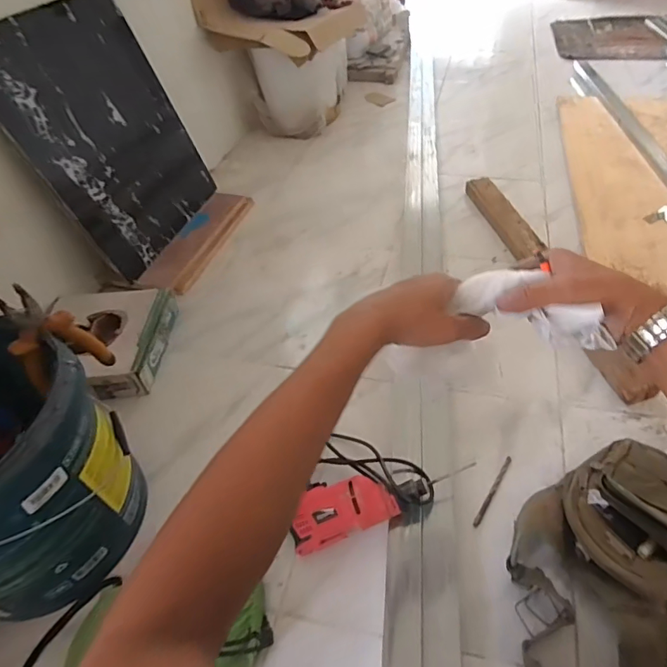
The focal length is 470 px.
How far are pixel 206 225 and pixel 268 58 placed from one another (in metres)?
0.611

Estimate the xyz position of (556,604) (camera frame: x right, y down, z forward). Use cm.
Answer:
(31.1, 36.8, 64.0)

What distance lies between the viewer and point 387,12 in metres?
2.103

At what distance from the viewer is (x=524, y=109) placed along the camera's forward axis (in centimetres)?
163.3

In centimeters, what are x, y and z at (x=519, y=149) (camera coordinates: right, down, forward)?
(63.7, -63.1, 146.4)

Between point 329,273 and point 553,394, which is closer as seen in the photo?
point 553,394

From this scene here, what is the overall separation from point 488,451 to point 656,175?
3.422ft

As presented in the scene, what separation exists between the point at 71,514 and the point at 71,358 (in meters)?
0.206

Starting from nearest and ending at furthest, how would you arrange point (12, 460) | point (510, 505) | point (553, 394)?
1. point (12, 460)
2. point (510, 505)
3. point (553, 394)

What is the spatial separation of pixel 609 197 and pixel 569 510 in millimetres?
925

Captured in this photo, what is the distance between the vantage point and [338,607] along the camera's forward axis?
0.720 m

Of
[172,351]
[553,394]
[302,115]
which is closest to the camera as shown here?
[553,394]

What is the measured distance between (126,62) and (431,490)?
3.834ft

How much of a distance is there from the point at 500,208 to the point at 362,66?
1137 mm

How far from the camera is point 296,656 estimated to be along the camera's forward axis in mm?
679

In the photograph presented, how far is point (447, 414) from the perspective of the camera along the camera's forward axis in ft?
2.785

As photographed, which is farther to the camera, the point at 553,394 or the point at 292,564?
the point at 553,394

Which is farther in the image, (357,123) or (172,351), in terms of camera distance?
(357,123)

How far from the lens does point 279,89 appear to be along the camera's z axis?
153.8 centimetres

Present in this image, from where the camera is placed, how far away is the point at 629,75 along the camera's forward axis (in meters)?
1.703

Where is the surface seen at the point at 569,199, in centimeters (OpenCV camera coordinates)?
(67.7, -38.6, 122.1)

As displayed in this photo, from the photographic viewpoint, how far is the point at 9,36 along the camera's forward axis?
0.931 metres

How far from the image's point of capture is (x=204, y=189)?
1.387 meters
